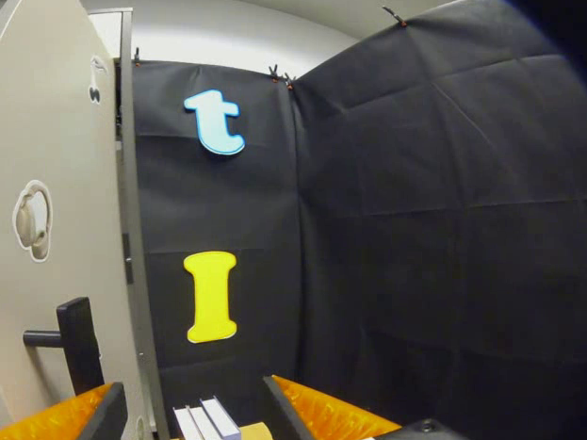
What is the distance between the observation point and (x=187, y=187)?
890 millimetres

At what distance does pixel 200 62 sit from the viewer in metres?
1.02

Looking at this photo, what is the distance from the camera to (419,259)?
0.72 meters

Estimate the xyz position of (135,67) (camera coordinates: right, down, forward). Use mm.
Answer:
(-494, -645, 843)

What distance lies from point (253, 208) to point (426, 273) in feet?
1.97

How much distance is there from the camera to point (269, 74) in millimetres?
1185

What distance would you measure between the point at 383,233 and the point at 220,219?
19.74 inches

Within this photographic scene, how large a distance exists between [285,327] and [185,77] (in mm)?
1099

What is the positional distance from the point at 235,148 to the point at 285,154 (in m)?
0.21

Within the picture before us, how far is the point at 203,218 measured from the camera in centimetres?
90.9

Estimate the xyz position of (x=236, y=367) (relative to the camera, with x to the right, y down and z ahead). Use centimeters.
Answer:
(-16.0, 57.2, 90.9)

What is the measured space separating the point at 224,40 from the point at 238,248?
1.02 m

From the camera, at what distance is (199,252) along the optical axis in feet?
2.91

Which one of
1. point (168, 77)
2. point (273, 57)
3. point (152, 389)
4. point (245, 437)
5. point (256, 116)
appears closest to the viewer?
point (152, 389)

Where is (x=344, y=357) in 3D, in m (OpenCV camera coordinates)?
(0.200, 0.486, 0.888)

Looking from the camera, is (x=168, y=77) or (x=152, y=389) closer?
(x=152, y=389)

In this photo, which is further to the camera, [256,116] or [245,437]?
[256,116]

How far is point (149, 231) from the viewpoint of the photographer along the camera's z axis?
2.635 feet

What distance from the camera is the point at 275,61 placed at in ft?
4.03

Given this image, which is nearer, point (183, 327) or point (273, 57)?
point (183, 327)

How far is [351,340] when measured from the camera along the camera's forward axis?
878 millimetres

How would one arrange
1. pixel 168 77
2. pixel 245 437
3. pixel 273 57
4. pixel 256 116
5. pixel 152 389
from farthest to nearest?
pixel 273 57 → pixel 256 116 → pixel 168 77 → pixel 245 437 → pixel 152 389

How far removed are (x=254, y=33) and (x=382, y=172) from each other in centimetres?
101.9
